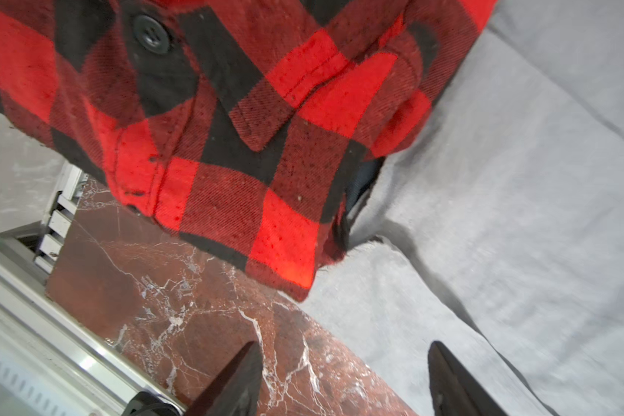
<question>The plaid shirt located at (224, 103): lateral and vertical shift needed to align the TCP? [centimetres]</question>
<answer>5.4 left; 7.9 up</answer>
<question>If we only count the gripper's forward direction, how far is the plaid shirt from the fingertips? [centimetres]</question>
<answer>6.4</answer>
